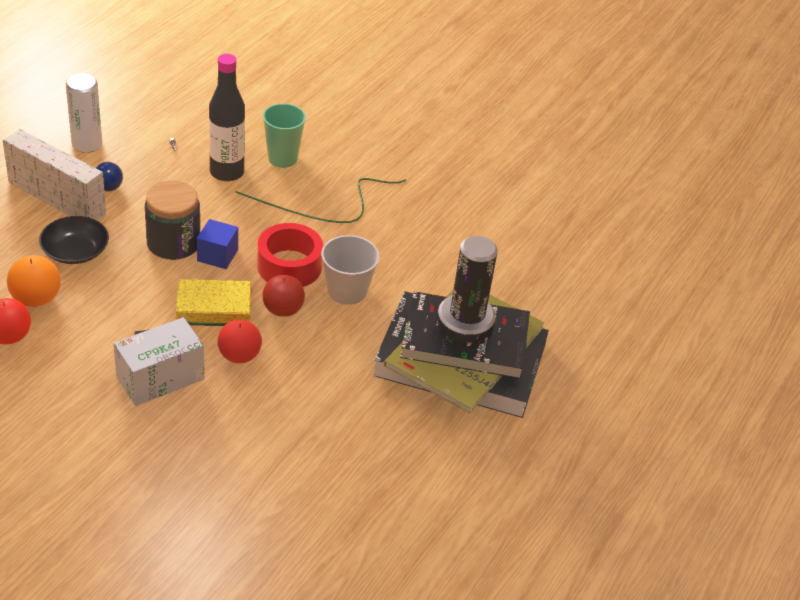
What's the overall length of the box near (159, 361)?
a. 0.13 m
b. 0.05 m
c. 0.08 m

a

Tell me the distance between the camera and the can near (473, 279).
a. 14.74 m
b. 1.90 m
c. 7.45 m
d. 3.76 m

b

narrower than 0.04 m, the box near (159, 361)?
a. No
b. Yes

a

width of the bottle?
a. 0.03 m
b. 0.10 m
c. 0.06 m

c

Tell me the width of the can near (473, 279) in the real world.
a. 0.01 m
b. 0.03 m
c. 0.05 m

c

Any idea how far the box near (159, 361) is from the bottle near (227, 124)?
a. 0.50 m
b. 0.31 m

a

